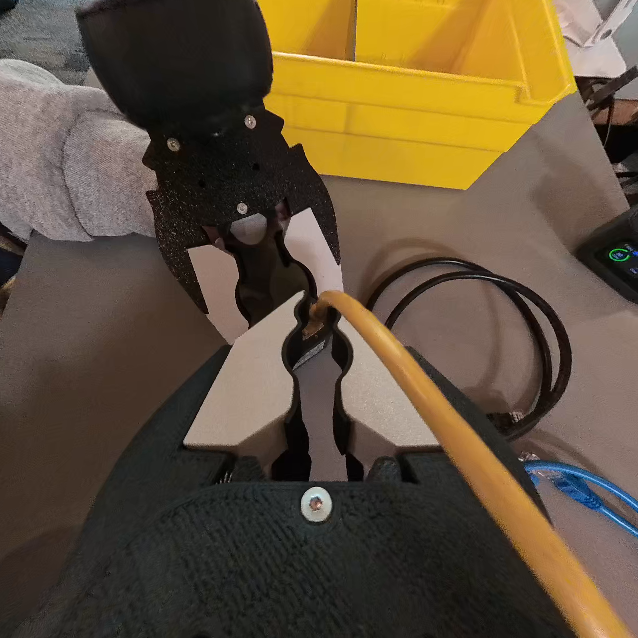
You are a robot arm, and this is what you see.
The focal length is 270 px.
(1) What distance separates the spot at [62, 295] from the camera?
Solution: 8.5 inches
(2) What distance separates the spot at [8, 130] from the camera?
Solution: 7.4 inches
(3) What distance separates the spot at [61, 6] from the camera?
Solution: 55.7 inches
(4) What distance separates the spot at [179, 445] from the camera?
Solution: 2.5 inches
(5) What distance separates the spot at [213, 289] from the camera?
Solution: 6.4 inches
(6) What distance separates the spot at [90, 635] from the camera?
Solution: 1.4 inches
